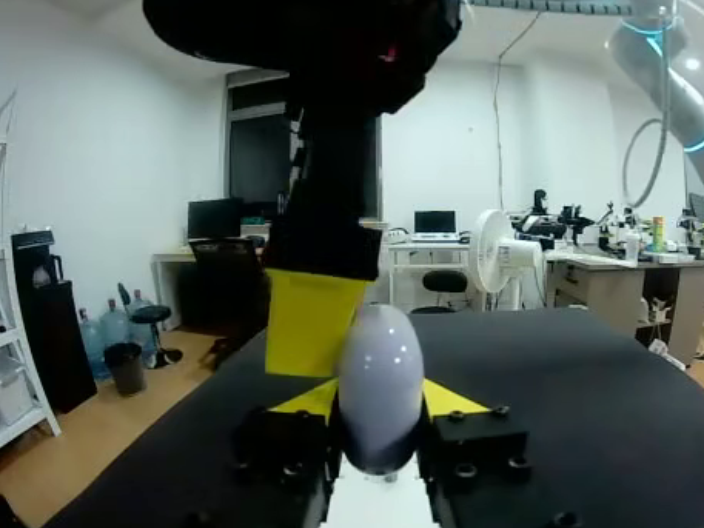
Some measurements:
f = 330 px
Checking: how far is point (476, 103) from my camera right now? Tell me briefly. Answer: Point (476, 103) lies at roughly 8.4 feet from the camera.
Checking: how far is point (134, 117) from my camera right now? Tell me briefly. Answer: Point (134, 117) lies at roughly 6.7 feet from the camera.
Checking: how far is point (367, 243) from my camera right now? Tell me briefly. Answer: Point (367, 243) lies at roughly 0.3 feet from the camera.
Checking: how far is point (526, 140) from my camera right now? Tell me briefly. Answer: Point (526, 140) lies at roughly 8.2 feet from the camera.
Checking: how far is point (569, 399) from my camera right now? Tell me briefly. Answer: Point (569, 399) lies at roughly 0.9 feet from the camera.
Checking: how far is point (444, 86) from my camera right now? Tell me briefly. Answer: Point (444, 86) lies at roughly 8.5 feet from the camera.
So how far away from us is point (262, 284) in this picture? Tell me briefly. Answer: The distance between the lens and point (262, 284) is 6.1 feet.
